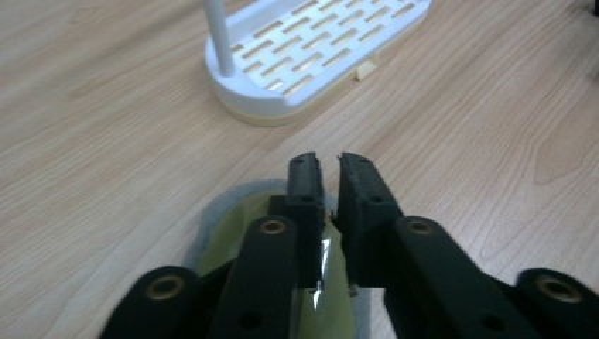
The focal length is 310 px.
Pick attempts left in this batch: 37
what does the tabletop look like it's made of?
It looks like light wood or a wood-grain laminate.
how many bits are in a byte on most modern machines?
Eight bits
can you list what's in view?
A black two-finger gripper, a green and grey rounded item, and a white slotted rack on a wood-look table.
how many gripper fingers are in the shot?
Two
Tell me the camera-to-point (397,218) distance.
76 millimetres
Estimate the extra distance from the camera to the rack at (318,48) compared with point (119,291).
46 millimetres
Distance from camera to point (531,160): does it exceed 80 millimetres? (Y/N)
Y
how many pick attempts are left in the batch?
There are 37 pick attempts left.
